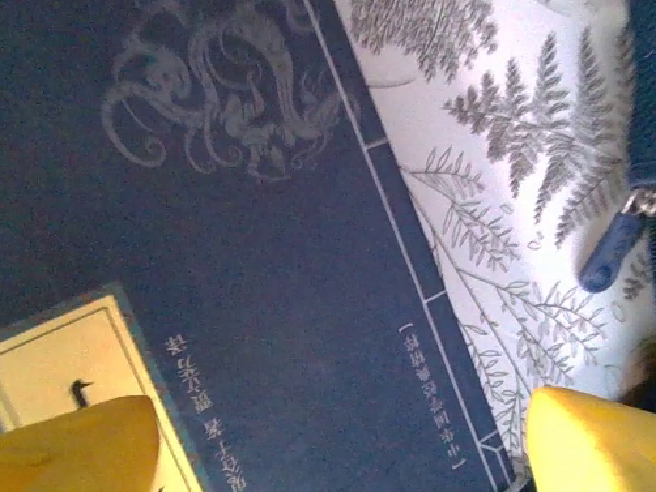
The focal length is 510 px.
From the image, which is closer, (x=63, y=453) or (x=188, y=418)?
(x=63, y=453)

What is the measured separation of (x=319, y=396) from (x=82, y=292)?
0.219 ft

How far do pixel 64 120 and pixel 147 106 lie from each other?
0.74 inches

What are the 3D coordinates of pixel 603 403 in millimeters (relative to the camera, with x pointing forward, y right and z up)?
(83, 45, -26)

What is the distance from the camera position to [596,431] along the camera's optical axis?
7.3 centimetres

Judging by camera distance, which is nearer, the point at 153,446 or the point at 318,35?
the point at 153,446

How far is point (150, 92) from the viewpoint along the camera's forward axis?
0.125 m

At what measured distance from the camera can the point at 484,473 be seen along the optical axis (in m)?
0.162

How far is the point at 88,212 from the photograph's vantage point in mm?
118

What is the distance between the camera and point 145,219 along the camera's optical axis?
12.4 cm

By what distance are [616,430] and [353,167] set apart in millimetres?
97

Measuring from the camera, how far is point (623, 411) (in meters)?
0.079

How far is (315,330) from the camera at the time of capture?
0.464ft

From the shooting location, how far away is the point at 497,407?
0.567 ft

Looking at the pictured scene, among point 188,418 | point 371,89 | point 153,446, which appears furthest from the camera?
point 371,89

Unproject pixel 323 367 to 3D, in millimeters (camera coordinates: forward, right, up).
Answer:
(142, -1, -34)

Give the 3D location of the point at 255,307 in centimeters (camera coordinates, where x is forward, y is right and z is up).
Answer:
(13.5, -1.9, -1.6)

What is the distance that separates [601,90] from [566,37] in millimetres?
25

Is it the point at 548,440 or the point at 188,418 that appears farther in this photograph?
the point at 188,418

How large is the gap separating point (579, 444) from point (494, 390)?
0.332 feet

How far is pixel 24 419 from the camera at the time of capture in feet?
0.369

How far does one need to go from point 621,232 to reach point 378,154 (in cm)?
9.6

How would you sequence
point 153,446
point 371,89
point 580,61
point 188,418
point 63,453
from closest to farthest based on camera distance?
point 63,453, point 153,446, point 188,418, point 371,89, point 580,61
